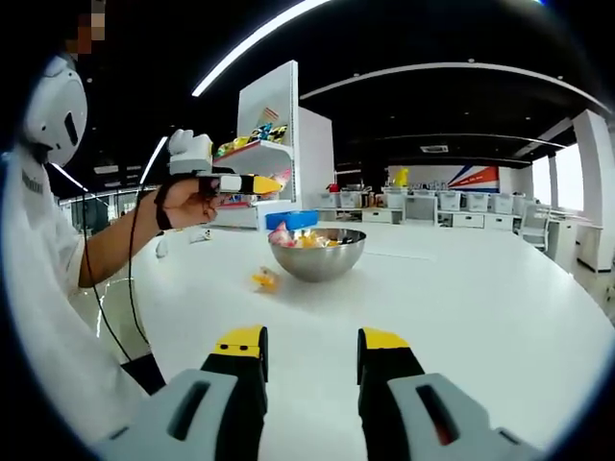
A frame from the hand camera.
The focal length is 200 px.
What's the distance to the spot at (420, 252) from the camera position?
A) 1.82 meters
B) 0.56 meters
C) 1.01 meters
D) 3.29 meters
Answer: B
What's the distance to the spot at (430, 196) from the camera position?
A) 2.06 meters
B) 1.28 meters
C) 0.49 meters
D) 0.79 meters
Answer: A
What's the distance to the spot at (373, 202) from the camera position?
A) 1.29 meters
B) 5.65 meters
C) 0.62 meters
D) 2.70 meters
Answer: D
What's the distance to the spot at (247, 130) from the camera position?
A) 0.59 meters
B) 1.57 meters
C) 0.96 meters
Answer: B
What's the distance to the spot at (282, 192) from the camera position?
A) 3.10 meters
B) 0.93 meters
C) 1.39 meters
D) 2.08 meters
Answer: C
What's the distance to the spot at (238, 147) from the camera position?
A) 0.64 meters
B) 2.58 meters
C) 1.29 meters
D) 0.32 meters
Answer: C
